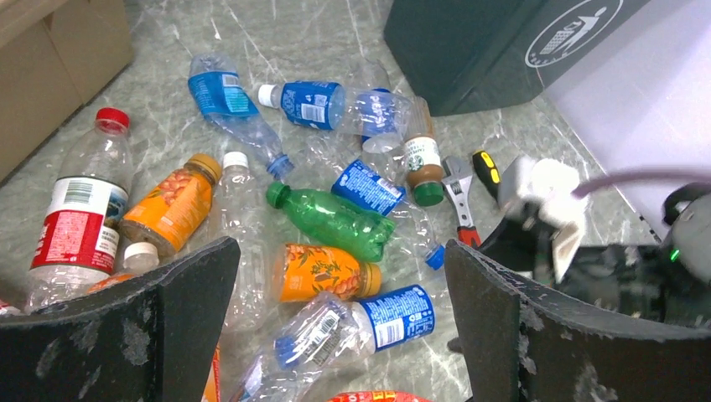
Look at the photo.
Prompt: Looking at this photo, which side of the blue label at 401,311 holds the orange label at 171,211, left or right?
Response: left

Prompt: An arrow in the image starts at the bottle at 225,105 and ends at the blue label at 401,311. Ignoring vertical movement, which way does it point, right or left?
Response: right

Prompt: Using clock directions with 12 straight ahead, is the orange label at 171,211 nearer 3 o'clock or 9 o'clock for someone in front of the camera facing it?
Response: 3 o'clock

